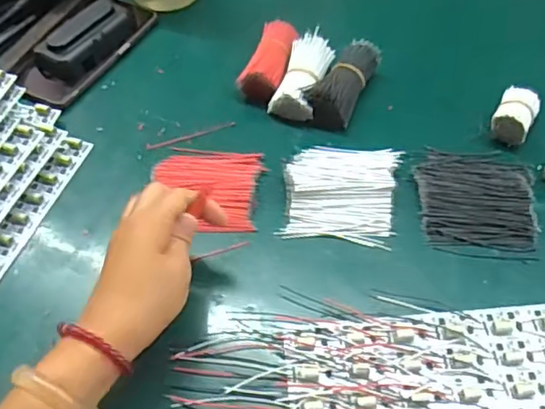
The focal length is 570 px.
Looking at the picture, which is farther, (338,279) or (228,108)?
(228,108)

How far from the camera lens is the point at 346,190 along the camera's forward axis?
468mm

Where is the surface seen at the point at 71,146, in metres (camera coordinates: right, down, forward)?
(-0.184, -0.053, 0.521)

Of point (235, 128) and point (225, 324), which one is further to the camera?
point (235, 128)

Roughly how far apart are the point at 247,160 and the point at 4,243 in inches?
8.36

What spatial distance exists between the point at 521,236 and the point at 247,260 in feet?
0.717

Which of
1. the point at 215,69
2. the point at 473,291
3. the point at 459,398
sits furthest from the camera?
the point at 215,69

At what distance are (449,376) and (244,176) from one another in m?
0.223

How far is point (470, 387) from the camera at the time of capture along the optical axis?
0.379 meters

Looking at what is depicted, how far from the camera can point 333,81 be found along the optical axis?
1.679 feet

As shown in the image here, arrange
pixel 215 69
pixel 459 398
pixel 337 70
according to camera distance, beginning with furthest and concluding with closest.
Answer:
pixel 215 69 → pixel 337 70 → pixel 459 398

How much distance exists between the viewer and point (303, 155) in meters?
0.501

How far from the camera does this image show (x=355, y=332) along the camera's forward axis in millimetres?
405

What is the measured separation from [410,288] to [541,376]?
0.341 ft

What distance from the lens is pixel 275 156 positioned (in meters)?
0.513

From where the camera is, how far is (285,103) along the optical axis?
0.525 m

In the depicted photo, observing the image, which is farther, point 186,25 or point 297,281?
point 186,25

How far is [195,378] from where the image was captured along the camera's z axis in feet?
1.286

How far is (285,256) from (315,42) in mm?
225

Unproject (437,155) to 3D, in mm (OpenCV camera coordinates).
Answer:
(147, -44, 503)

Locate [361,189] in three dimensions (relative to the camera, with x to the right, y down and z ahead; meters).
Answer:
(0.074, -0.012, 0.469)

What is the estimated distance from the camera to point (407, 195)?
1.546 ft

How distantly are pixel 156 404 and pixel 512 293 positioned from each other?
0.270 metres
